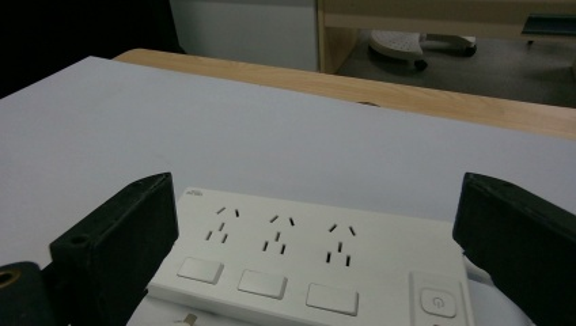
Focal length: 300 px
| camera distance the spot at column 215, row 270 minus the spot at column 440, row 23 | -1002 millimetres. |
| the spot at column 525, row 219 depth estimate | 69 millimetres. |
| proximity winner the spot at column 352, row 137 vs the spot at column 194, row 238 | The spot at column 194, row 238. |
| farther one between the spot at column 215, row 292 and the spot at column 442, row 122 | The spot at column 442, row 122. |
